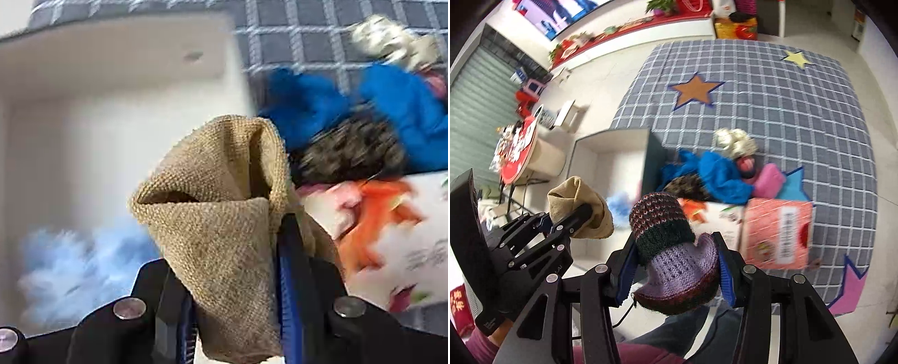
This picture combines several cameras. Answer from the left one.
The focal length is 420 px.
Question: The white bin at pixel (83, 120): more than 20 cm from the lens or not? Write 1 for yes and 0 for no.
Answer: 1

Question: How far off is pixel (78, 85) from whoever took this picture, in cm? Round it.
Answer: 32 cm

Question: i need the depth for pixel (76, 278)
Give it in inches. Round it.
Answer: 10 in

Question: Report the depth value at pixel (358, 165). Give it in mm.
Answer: 248 mm

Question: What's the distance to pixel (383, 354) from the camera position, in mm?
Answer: 67 mm

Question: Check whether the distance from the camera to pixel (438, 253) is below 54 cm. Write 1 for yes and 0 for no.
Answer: 1

